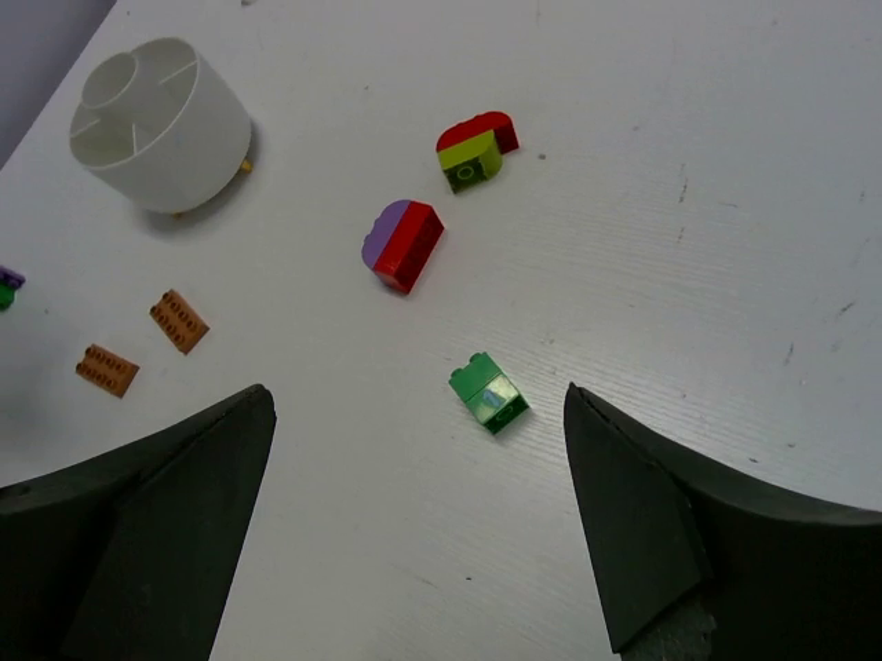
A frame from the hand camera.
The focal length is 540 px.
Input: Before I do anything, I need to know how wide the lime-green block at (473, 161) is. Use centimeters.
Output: 4.5 centimeters.
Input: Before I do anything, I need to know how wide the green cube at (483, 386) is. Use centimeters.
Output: 3.0 centimeters.
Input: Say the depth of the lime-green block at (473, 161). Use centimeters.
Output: 42.1 centimeters.
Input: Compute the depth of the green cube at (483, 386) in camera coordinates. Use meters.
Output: 0.345 meters.
